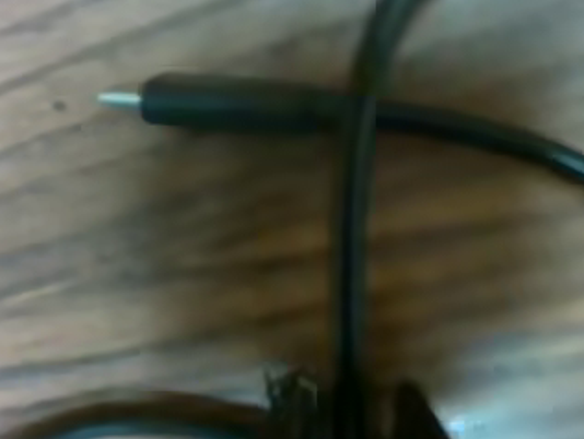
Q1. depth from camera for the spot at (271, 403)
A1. About 10.6 cm

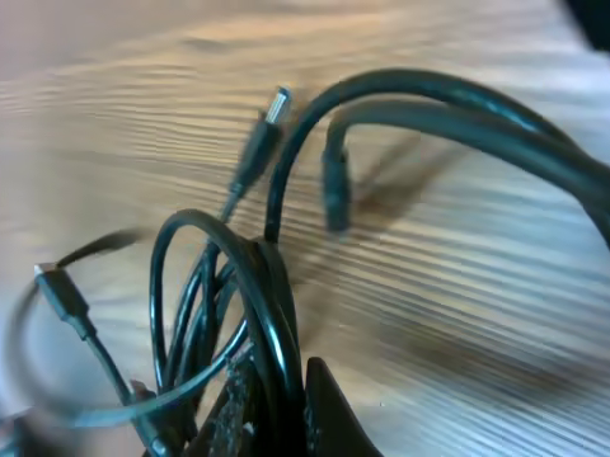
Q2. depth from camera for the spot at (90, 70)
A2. About 30.3 cm

